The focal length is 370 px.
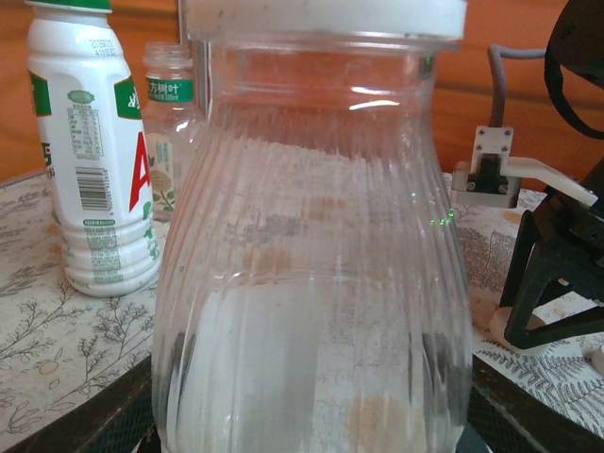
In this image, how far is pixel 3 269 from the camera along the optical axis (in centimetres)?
28.1

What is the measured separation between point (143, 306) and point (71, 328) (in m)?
0.045

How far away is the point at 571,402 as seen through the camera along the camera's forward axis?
223mm

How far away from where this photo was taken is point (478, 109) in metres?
0.573

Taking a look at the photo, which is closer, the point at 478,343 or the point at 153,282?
the point at 478,343

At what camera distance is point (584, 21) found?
0.172 m

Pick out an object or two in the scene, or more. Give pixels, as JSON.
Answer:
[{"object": "upright clear ribbed plastic bottle", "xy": [311, 265]}]

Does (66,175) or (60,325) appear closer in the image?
(66,175)

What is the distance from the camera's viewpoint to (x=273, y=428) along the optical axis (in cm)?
6.1

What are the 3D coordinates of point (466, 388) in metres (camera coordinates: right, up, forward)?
(0.030, -0.030, 0.067)

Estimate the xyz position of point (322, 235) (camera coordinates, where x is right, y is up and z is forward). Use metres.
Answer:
(0.004, -0.002, 0.069)

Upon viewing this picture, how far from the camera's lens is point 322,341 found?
6.4 cm

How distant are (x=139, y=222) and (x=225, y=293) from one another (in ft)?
0.696

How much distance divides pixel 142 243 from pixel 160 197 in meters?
0.101

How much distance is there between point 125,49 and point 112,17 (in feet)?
0.152

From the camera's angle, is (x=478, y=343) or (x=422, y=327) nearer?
(x=422, y=327)

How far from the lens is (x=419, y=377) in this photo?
0.207 ft

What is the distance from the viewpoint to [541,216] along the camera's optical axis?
0.780 feet
